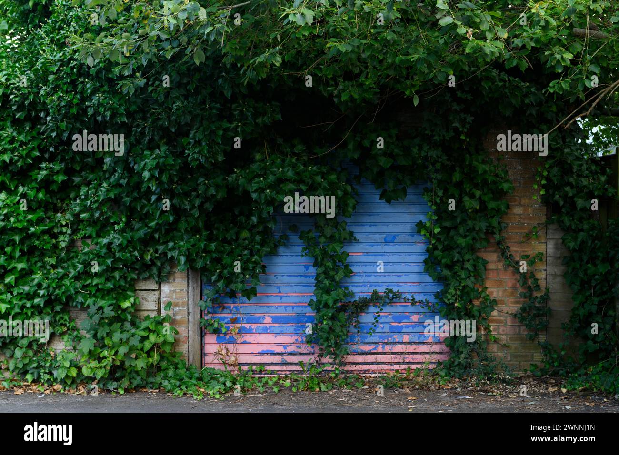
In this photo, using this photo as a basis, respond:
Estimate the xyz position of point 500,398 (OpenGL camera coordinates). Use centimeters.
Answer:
(205, -183, -591)

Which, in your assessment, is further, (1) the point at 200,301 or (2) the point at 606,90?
(1) the point at 200,301

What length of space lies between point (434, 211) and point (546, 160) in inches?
55.4

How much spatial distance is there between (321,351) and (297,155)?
2.29 m

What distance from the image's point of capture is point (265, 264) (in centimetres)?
646

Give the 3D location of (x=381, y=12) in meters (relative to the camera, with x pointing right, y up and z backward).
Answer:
(0.60, 1.79, -4.57)

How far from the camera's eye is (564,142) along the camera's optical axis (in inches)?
249

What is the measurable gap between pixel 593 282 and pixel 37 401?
6118 millimetres

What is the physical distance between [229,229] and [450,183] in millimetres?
2606

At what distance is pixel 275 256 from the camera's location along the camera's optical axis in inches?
256

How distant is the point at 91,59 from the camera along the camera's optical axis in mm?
5094

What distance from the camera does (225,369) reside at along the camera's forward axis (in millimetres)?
6418

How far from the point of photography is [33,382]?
6207mm

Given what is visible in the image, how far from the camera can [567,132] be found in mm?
6301

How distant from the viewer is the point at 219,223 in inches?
248

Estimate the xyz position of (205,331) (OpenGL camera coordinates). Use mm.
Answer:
(-1220, -1231, -6480)

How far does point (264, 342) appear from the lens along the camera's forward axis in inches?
255

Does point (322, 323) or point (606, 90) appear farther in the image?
point (322, 323)

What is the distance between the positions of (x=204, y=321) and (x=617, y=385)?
4.53 meters

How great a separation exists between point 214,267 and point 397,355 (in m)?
2.38
